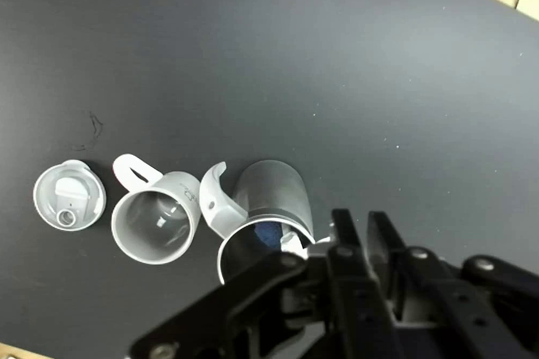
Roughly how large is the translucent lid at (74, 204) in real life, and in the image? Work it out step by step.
True span: about 8.8 cm
Edge pixels: (48, 169), (90, 225)
Span in pixels = sqrt((90 - 48)^2 + (225 - 169)^2) = 70 px
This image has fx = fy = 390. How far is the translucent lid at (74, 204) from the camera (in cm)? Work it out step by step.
Depth = focal length * true span / span in pixels = 390 * 8.8 / 70 = 49.0 cm
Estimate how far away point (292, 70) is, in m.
0.500
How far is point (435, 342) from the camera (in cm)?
9.1
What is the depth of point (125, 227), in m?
0.430
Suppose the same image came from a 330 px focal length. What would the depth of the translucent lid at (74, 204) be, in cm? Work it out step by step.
Depth = focal length * true span / span in pixels = 330 * 8.8 / 70 = 41.5 cm
